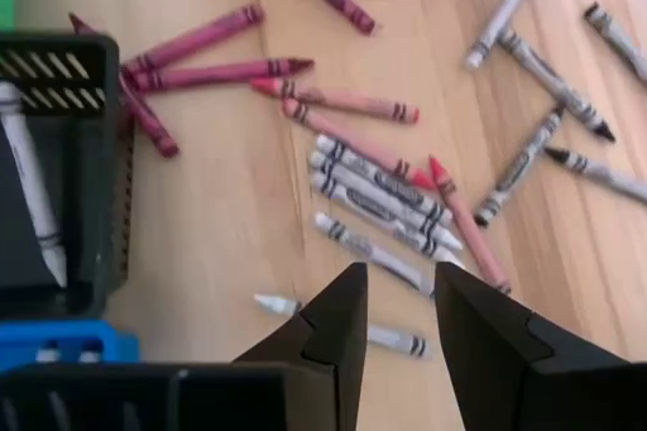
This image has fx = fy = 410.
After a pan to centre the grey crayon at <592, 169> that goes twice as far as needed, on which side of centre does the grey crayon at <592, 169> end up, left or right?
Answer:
Left
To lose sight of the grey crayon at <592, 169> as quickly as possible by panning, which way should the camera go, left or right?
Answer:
Left
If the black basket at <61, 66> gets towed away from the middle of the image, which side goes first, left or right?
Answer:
Left
